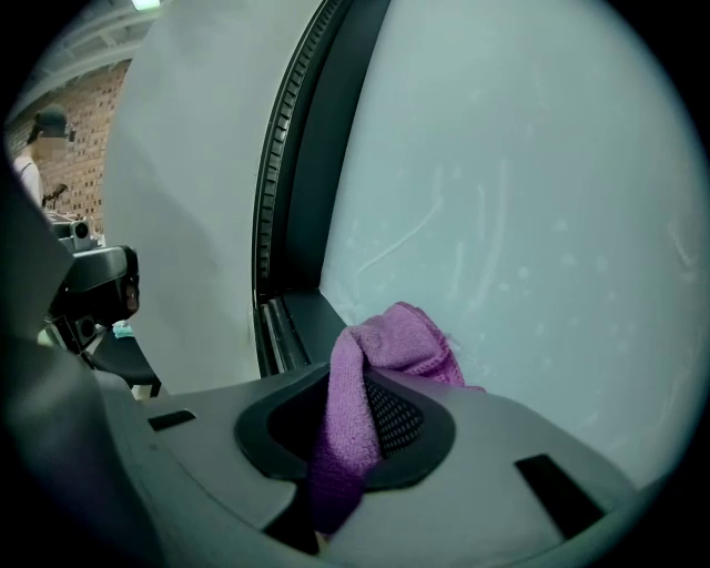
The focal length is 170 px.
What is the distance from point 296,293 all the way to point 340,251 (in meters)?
0.08

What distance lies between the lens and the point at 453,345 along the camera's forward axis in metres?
0.09

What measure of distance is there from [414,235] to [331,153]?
153 mm

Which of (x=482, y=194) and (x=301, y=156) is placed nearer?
(x=482, y=194)

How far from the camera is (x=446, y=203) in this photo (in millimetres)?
85

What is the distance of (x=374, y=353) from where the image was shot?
10.1 centimetres

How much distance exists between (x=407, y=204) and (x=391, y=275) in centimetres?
5.2

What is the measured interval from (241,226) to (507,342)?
330mm

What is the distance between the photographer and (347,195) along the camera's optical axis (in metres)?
0.17

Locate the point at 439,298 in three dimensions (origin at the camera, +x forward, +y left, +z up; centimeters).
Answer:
(9.1, -4.9, -1.0)

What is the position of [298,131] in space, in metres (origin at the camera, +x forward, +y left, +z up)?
(0.142, 0.061, 0.165)

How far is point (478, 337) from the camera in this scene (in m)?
0.07

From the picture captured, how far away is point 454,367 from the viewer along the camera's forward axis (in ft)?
0.31

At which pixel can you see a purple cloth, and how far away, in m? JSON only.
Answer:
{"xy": [408, 342], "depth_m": 0.101}

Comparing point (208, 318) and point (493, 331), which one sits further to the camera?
point (208, 318)

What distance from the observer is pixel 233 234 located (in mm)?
232

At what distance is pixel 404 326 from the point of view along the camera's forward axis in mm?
107

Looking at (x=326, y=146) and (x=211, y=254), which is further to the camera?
(x=211, y=254)
